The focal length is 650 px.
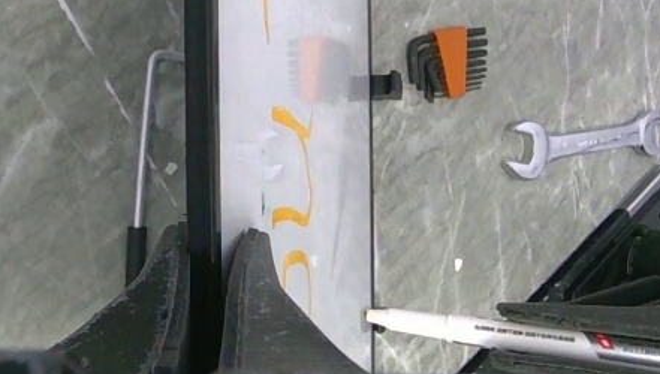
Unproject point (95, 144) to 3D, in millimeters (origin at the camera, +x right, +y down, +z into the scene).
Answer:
(-125, -23, 330)

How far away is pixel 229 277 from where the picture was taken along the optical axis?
0.385 feet

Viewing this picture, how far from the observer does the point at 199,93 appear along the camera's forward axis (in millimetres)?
127

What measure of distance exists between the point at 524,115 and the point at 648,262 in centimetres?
18.7

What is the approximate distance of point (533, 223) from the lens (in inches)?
21.86

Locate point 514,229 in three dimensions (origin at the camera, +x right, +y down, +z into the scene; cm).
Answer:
(14.5, 3.4, 54.2)

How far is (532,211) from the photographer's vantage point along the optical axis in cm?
55.4

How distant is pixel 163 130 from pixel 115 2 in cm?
7.4

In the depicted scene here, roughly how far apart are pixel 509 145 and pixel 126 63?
31.9 cm

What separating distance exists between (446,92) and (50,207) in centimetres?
28.6

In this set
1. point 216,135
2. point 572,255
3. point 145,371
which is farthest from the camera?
point 572,255

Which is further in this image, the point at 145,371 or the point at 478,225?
the point at 478,225

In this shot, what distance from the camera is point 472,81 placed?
1.616 ft

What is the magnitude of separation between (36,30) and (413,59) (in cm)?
25.5

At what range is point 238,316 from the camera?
0.307 ft

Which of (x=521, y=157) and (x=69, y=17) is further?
(x=521, y=157)

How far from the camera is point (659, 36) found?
2.154 feet

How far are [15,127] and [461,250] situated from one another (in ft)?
1.092

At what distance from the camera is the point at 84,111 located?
0.325 m

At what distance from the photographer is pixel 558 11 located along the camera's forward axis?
1.843ft

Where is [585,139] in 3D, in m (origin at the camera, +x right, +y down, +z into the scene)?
(0.218, -0.041, 0.587)

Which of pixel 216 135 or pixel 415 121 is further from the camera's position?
pixel 415 121

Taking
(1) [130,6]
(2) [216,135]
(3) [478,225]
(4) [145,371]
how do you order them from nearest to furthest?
(4) [145,371] → (2) [216,135] → (1) [130,6] → (3) [478,225]
